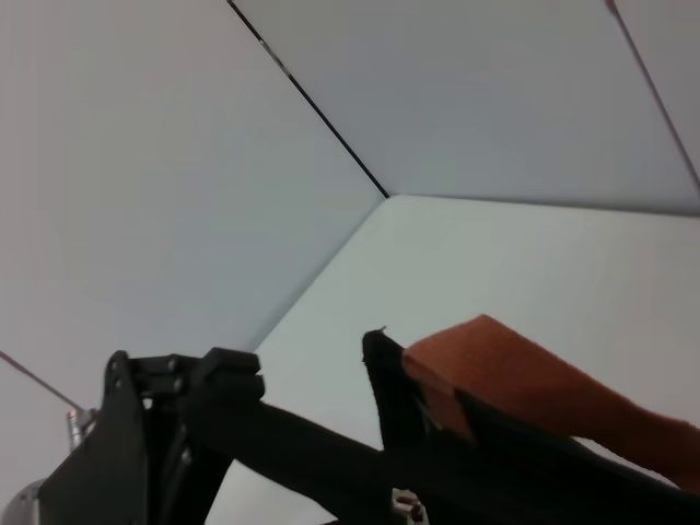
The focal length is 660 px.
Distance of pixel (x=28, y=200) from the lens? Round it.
~62 cm
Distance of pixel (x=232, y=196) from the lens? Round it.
~72 cm
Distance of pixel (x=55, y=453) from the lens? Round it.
~67 cm
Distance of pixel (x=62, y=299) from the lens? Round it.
~65 cm
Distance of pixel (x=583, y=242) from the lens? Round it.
~53 cm
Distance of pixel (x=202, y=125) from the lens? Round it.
~69 cm
